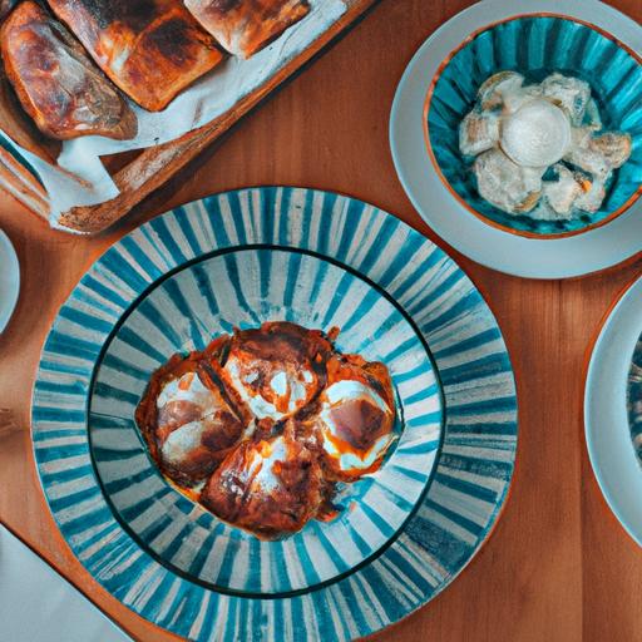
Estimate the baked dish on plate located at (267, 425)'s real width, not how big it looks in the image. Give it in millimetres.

150 mm, roughly.

